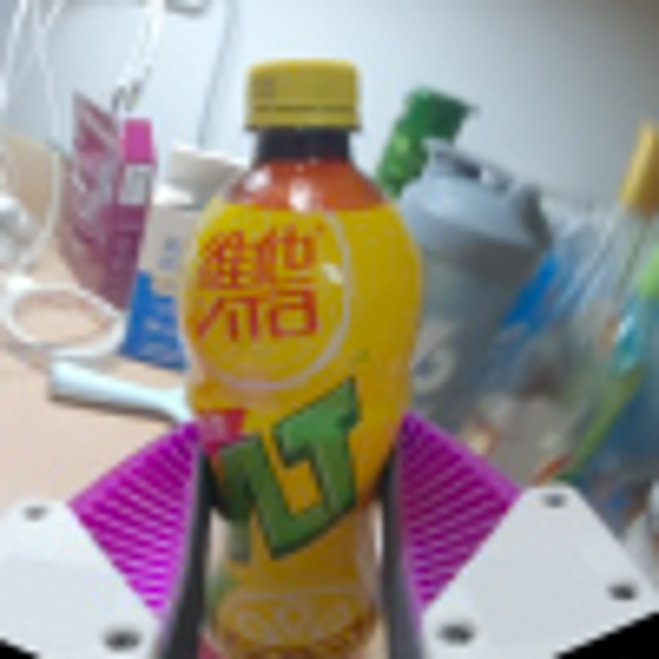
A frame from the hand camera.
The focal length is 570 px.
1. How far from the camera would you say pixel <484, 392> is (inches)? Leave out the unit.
14.3
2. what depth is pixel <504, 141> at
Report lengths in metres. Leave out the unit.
0.553
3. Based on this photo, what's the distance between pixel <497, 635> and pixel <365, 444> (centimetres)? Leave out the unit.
5.5
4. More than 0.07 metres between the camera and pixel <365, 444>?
yes
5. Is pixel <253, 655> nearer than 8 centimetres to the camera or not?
no
